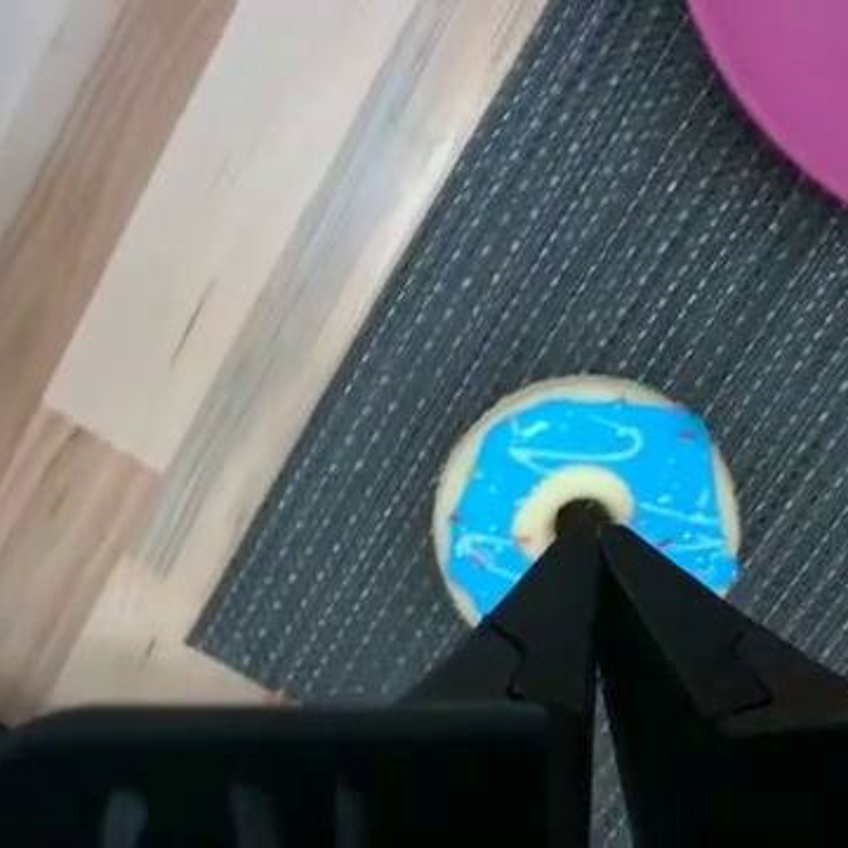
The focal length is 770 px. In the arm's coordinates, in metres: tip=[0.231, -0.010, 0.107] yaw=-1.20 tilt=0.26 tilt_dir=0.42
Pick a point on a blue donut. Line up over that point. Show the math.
Blue donut: pixel (583, 493)
Spot straight below the gripper: (576, 475)
Error right in the image ≈ 0.001 m
Error up in the image ≈ -0.005 m
Image right, in the arm's axes = (cos(yaw), sin(yaw)) = (cos(-1.20), sin(-1.20)) = (0.362, -0.932)
Image up, in the arm's axes = (-sin(yaw), cos(yaw)) = (0.932, 0.362)
Move = error right · image right + error up · image up = 0.001 · (0.362, -0.932) + (-0.005) · (0.932, 0.362) = (-0.004, -0.003) m
New position = tip + move = (0.231, -0.010) + (-0.004, -0.003) = (0.227, -0.013) m
Distance to move = √((-0.004)² + (-0.003)²) = 0.005 m
Lined up already (within 0.02 m)? 0.005 < 0.02, so yes
